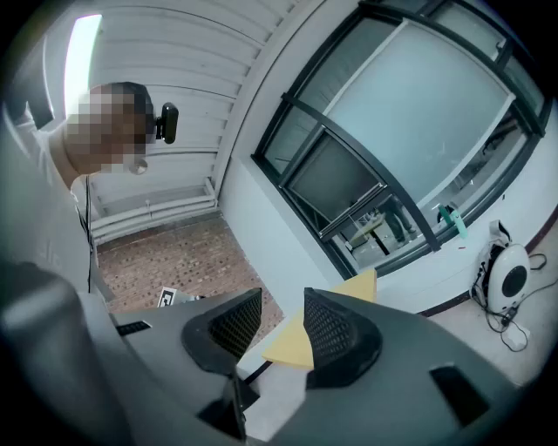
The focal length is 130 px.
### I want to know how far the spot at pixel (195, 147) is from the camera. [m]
The distance between the lens and the spot at pixel (195, 147) is 1.521 m.

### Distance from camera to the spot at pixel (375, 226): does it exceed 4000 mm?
no

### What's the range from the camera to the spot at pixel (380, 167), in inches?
From the lens, the spot at pixel (380, 167) is about 35.0 in away.

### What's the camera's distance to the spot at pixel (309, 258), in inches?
The camera is separated from the spot at pixel (309, 258) by 51.3 in.

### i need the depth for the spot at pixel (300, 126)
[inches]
The estimated depth of the spot at pixel (300, 126) from the camera is 59.3 in.

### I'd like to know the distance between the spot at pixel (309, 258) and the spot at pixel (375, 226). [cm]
The distance from the spot at pixel (309, 258) to the spot at pixel (375, 226) is 133.4 cm.

